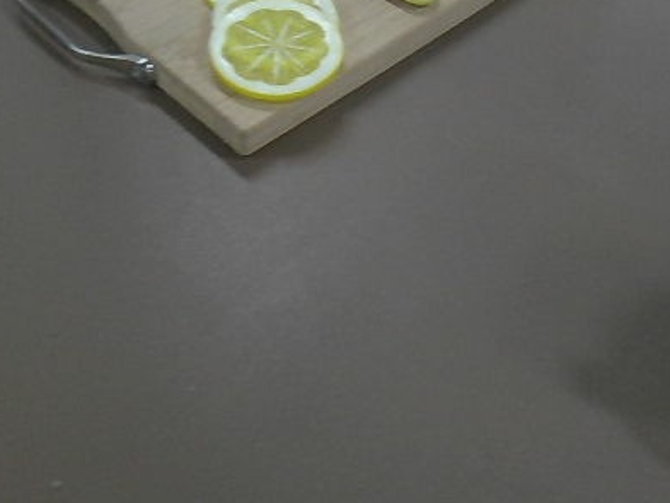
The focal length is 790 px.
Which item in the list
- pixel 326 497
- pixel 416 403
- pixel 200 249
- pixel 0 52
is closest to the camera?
pixel 326 497

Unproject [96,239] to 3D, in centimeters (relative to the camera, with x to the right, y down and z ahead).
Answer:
(-9.3, -0.5, 32.3)

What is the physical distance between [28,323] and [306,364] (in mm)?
101

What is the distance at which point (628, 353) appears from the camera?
30.0 centimetres

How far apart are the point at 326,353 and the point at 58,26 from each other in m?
0.216

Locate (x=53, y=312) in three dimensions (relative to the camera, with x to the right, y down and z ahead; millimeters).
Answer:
(-102, 23, 302)

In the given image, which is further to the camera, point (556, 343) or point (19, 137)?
point (19, 137)

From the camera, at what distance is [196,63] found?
0.361 m

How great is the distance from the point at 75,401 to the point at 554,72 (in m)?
0.270

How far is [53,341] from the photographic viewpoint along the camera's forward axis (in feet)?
0.969

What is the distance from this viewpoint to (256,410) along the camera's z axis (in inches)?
11.09

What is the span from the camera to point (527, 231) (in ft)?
1.096

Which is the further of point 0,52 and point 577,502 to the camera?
point 0,52

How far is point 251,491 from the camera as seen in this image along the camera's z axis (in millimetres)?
264

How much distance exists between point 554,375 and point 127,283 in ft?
0.545

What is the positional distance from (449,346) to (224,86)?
0.495ft

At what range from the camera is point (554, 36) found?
0.412 m

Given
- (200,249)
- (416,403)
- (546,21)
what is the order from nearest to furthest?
(416,403) < (200,249) < (546,21)

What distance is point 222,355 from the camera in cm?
29.4

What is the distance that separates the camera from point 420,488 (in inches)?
10.49

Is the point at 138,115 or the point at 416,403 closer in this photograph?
the point at 416,403

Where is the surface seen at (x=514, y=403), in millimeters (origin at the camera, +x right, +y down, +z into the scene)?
(66, 56, 286)

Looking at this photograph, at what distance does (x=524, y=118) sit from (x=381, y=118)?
0.227 ft
